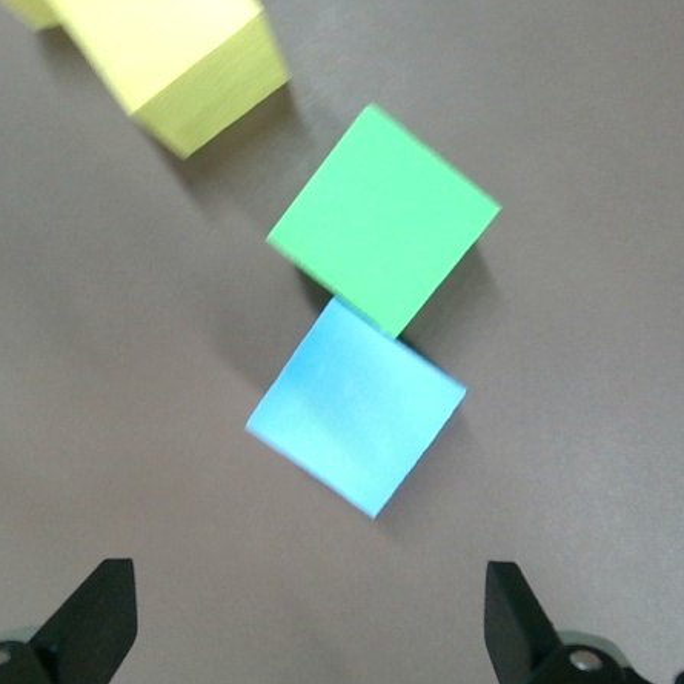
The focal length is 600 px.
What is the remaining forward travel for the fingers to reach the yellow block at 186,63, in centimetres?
6.5 cm.
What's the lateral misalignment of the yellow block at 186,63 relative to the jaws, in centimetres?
Left: 4.8 cm.
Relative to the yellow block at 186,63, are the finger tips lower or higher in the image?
Lower.
